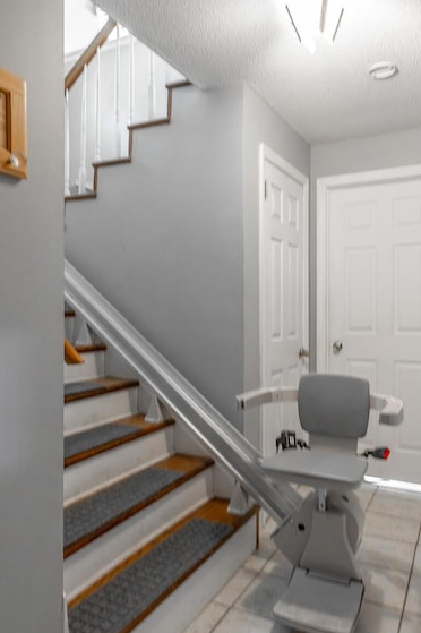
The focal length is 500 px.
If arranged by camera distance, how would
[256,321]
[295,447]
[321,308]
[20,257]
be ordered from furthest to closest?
[321,308] → [256,321] → [295,447] → [20,257]

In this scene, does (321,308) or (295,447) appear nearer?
(295,447)

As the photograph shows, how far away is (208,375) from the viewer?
284cm

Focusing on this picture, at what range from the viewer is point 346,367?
3.74 meters

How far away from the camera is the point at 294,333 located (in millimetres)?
3551

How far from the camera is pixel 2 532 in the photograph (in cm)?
133

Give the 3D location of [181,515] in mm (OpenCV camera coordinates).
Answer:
(-141, 975, 2456)

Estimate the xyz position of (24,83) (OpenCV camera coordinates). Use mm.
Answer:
(-511, -641, 1366)

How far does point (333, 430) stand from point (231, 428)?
629 mm

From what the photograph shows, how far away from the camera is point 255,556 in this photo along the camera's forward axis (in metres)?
2.55

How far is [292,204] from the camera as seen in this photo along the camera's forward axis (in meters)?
3.51

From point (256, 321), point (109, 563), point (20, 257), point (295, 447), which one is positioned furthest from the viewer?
point (256, 321)

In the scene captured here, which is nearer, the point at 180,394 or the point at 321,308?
the point at 180,394

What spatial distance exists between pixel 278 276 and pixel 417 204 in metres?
1.15

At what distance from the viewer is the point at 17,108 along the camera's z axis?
1.34 m

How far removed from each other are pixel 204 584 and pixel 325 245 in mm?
2520

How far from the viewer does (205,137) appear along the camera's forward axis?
2835 mm

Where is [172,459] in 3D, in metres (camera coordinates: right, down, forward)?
(-0.21, 0.78, 2.73)

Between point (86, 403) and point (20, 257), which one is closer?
point (20, 257)

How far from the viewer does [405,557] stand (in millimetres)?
2557

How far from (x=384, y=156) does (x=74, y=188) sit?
2.21m

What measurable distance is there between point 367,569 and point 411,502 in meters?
1.05

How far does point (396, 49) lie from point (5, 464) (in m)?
2.48
